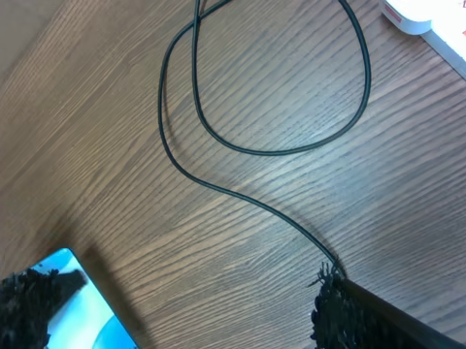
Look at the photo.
### How far off are the gripper fingertips from the phone at column 86, row 326? Roughly is fine. Reply in plain English.
Around 32 cm, I'd say.

